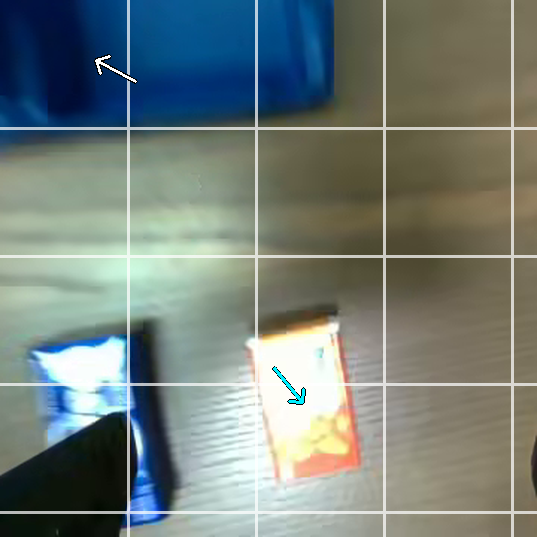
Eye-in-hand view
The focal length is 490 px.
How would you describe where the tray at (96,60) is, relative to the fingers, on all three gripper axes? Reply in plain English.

Head 10.2 cm left, 6.3 cm up and 13.6 cm forward.

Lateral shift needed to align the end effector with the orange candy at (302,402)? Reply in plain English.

1.5 cm left, more or less.

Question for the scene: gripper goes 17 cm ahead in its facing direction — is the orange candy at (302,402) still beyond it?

No

